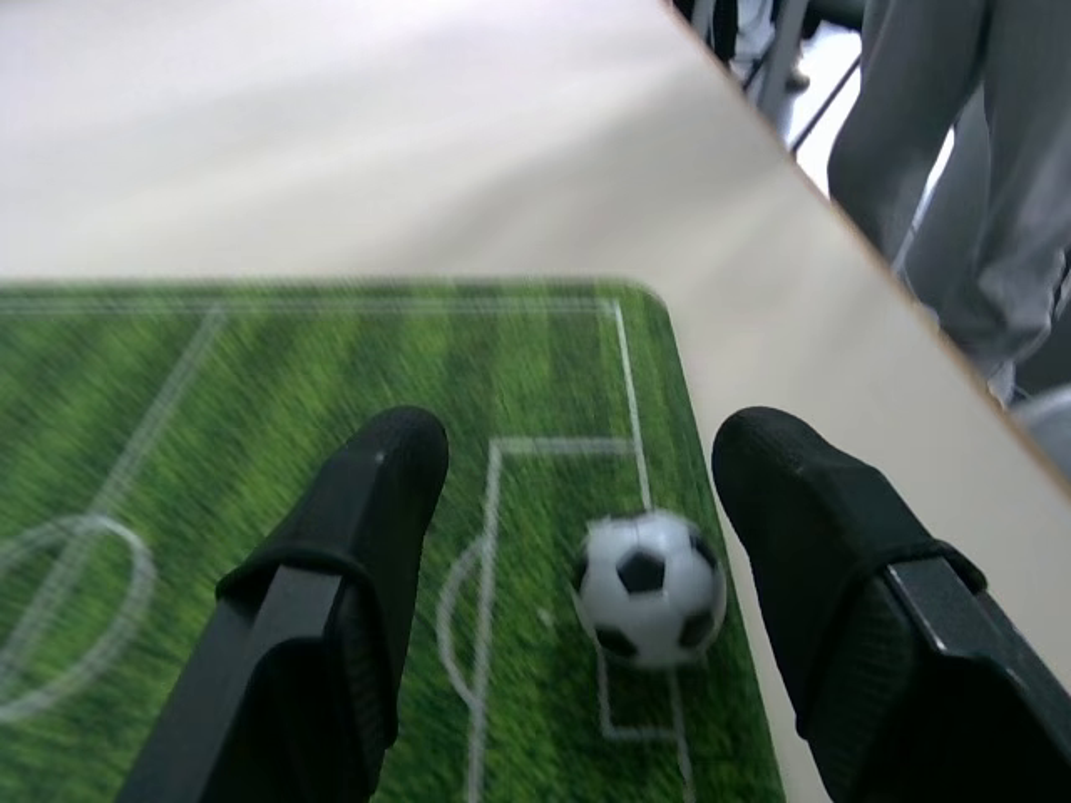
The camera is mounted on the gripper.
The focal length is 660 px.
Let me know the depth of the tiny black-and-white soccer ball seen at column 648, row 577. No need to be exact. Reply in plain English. 98 mm from the camera.
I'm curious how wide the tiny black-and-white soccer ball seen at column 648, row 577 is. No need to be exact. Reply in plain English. Probably around 24 mm.
